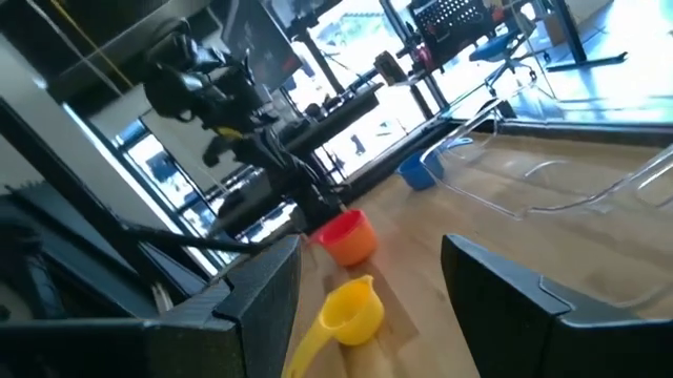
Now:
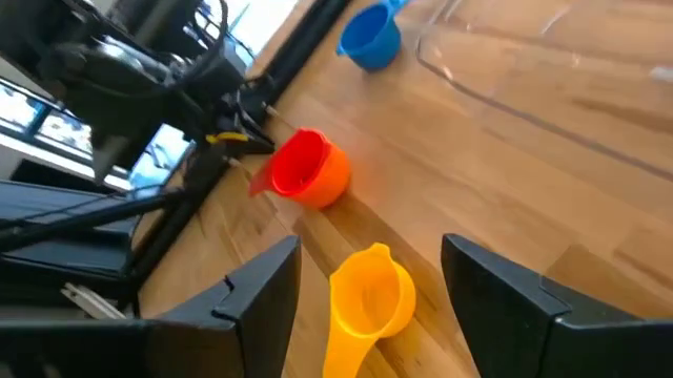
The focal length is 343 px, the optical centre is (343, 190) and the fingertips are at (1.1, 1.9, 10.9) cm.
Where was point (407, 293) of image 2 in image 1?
[373, 308]
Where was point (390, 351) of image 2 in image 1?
[350, 357]
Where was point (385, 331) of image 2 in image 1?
[347, 326]
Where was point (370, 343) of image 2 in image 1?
[334, 331]
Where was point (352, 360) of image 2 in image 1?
[318, 342]
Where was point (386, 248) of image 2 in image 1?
[370, 278]
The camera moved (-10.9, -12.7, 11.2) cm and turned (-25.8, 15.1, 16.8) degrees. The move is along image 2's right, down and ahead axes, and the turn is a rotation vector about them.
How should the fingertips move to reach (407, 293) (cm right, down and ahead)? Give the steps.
Same point in image 1: (373, 308)
Lens distortion: small
With the camera's turn undone = (373, 308) rotated by (25.8, -15.1, -16.8) degrees = (292, 151)
Shift in y = 151 - 293 = -142 px
Pixels from centre = 151 - 190 = -39 px
Depth = (focal length · move down - pixels from centre · move ahead) / shift = (343 · (-12.7) - (-39) · 11.2) / (-142) = (-4356.1 - (-436.8)) / (-142) = -3919.3 / (-142) = 27.6 cm
Right of the camera = (x - centre x) · depth / focal length = (407 - 343) · 27.6 / 343 = 5.1 cm
Down from the camera = (y - centre y) · depth / focal length = (293 - 190) · 27.6 / 343 = 8.3 cm
From the fingertips = (right, down, depth) - fingertips = (5.1, 8.3, 27.6) - (1.1, 1.9, 10.9) = (4.0, 6.4, 16.7) cm
Between the fingers? no
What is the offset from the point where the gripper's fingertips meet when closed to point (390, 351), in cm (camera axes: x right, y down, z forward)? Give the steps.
Same point in image 1: (350, 357)
Lens distortion: small
With the camera's turn undone = (350, 357) rotated by (25.8, -15.1, -16.8) degrees = (285, 198)
Shift in y = 198 - 351 = -153 px
Pixels from centre = 198 - 190 = 8 px
Depth = (focal length · move down - pixels from centre · move ahead) / shift = (343 · (-12.7) - 8 · 11.2) / (-153) = (-4356.1 - 89.6) / (-153) = -4445.7 / (-153) = 29.1 cm
Right of the camera = (x - centre x) · depth / focal length = (390 - 343) · 29.1 / 343 = 4.0 cm
Down from the camera = (y - centre y) · depth / focal length = (351 - 190) · 29.1 / 343 = 13.7 cm
From the fingertips = (right, down, depth) - fingertips = (4.0, 13.7, 29.1) - (1.1, 1.9, 10.9) = (2.9, 11.8, 18.2) cm
Between the fingers? no
